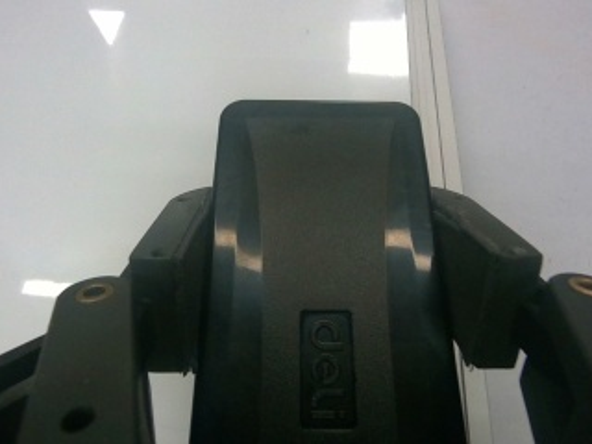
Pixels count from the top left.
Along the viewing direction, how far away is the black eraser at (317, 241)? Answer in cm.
Approx. 7.9 centimetres.
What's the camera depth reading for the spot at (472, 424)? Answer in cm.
Approx. 12.1 centimetres.
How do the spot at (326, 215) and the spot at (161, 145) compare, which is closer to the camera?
The spot at (326, 215).
